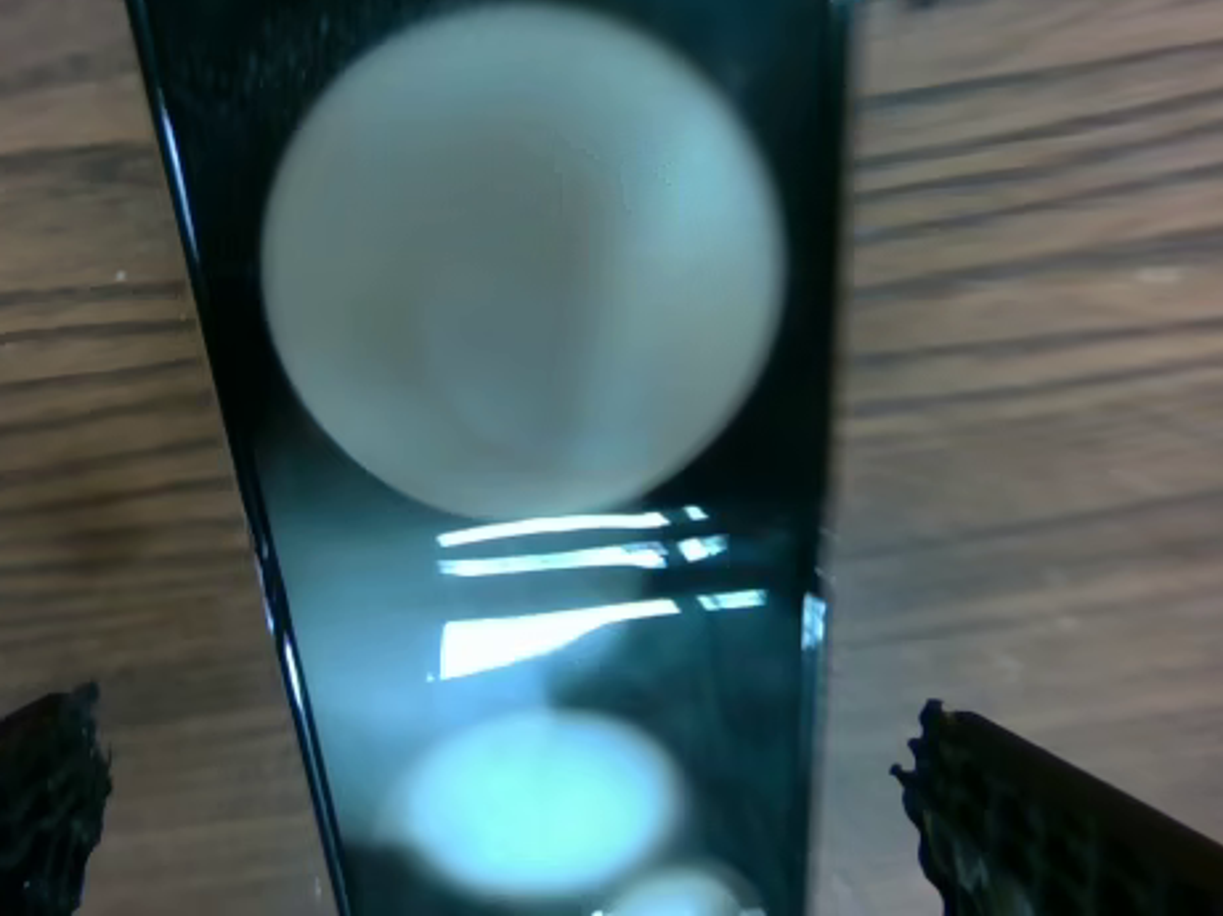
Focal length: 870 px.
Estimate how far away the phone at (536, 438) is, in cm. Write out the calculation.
Real size ≈ 7.3 cm
Edges: (229, 438), (829, 438)
Size in pixels = 829 − 229 = 600 px
Distance = focal length × real size / size in pixels = 870 × 7.3 / 600 = 10.6 cm
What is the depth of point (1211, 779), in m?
0.129
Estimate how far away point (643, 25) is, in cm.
8.6
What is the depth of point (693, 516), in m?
0.107
